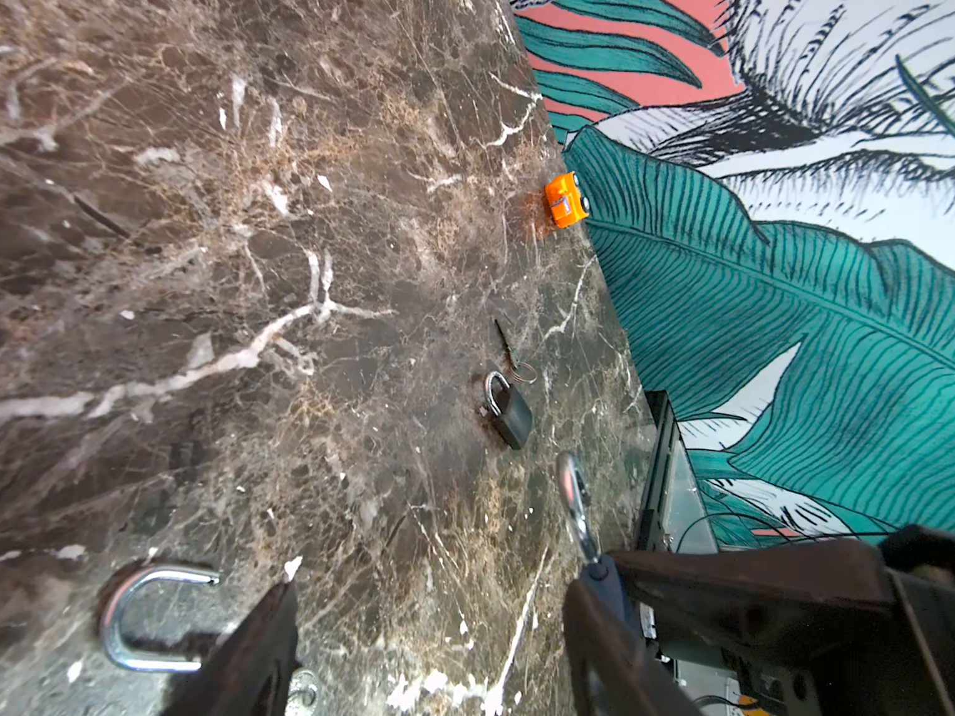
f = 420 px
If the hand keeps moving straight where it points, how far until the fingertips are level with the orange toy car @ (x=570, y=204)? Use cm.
About 35.8 cm

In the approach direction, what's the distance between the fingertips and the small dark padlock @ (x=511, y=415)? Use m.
About 0.171 m

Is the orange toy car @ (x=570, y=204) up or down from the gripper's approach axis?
Up

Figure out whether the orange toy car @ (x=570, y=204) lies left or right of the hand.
Right

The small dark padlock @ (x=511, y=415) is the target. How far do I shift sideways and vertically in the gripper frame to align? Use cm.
5.9 cm right and 6.6 cm down

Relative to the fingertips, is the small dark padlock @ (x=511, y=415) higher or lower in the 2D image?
Higher

